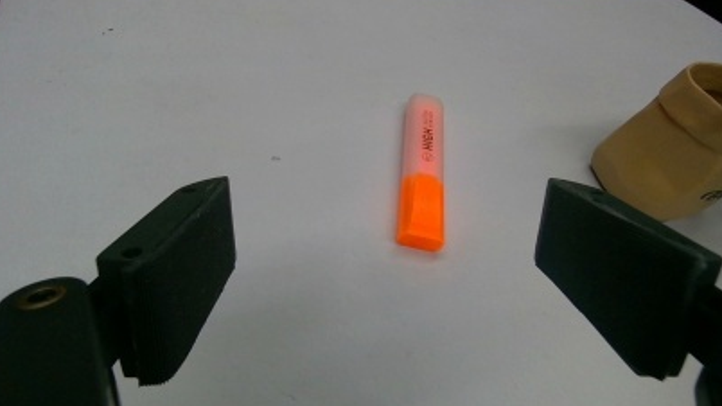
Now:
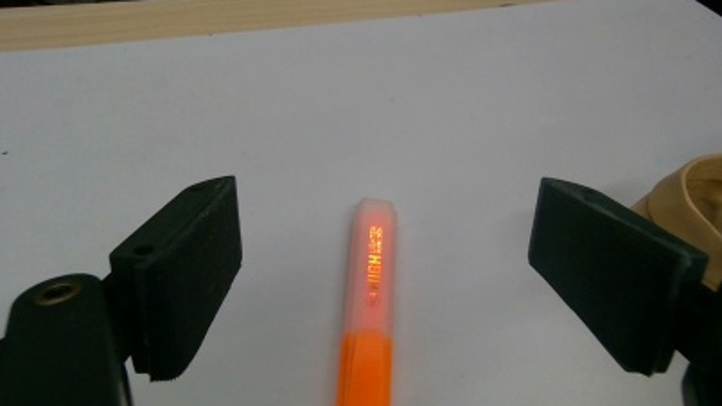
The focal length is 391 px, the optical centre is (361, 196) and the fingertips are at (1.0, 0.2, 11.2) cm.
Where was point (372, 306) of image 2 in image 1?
[427, 160]
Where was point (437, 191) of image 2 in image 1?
[474, 103]
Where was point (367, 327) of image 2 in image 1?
[424, 173]
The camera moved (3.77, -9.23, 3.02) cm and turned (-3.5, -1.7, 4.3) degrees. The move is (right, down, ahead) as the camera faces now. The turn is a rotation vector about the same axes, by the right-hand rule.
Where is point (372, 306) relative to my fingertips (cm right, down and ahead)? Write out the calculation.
Match in image 1: (427, 160)
Lens distortion: small
Corrected for the turn = (427, 160) rotated by (3.5, 1.7, -4.3) degrees = (436, 130)
Parallax in y = 130 - 306 = -176 px
Pixels from centre = 130 - 196 = -66 px
Depth = (focal length × move down - pixels from centre × move ahead) / parallax = (391 × (-9.23) - (-66) × 3.02) / (-176) = (-3608.93 - (-199.32)) / (-176) = -3409.61 / (-176) = 19.4 cm
Right of the camera = (x - centre x) × depth / focal length = (372 - 361) × 19.4 / 391 = 0.5 cm
Down from the camera = (y - centre y) × depth / focal length = (306 - 196) × 19.4 / 391 = 5.5 cm
From the fingertips = (right, down, depth) - fingertips = (0.5, 5.5, 19.4) - (1.0, 0.2, 11.2) = (-0.5, 5.3, 8.2) cm
Between the fingers? no
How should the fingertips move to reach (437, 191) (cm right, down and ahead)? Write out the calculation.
Match in image 1: (474, 103)
Lens distortion: small
Corrected for the turn = (474, 103) rotated by (3.5, 1.7, -4.3) degrees = (480, 67)
Parallax in y = 67 - 191 = -124 px
Pixels from centre = 67 - 196 = -129 px
Depth = (focal length × move down - pixels from centre × move ahead) / parallax = (391 × (-9.23) - (-129) × 3.02) / (-124) = (-3608.93 - (-389.58)) / (-124) = -3219.35 / (-124) = 26.0 cm
Right of the camera = (x - centre x) × depth / focal length = (437 - 361) × 26.0 / 391 = 5.1 cm
Down from the camera = (y - centre y) × depth / focal length = (191 - 196) × 26.0 / 391 = -0.3 cm
From the fingertips = (right, down, depth) - fingertips = (5.1, -0.3, 26.0) - (1.0, 0.2, 11.2) = (4.1, -0.5, 14.8) cm
Between the fingers? no
